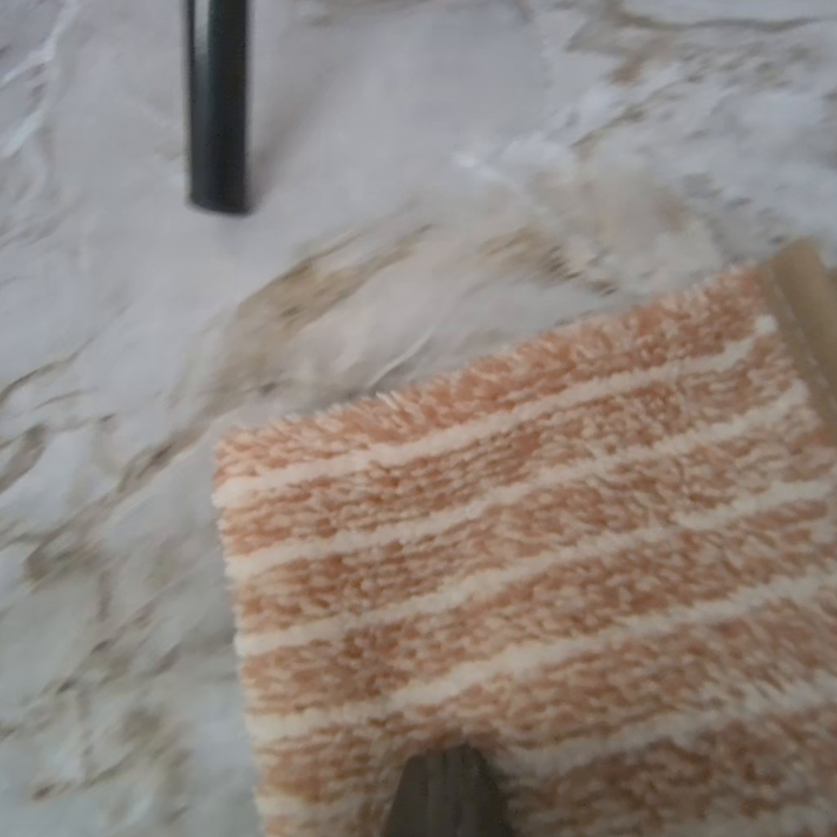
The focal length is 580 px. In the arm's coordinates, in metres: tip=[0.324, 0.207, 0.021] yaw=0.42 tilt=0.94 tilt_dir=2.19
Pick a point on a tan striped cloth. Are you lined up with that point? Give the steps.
Tan striped cloth: pixel (590, 559)
Spot straight below the gripper: (461, 782)
Gap right in the image ≈ 0.025 m
Gap up in the image ≈ 0.034 m
Image right, in the arm's axes = (cos(yaw), sin(yaw)) = (cos(0.42), sin(0.42)) = (0.913, 0.408)
Image up, in the arm's axes = (-sin(yaw), cos(yaw)) = (-0.408, 0.913)
Move = gap right * image right + gap up * image up = 0.025 * (0.913, 0.408) + 0.034 * (-0.408, 0.913) = (0.009, 0.041) m
Goal = tip + move = (0.324, 0.207) + (0.009, 0.041) = (0.333, 0.248) m
Distance to move = sqrt(0.009^2 + 0.041^2) = 0.042 m
Lined up (within 0.02 m)? 0.042 >= 0.02, so no
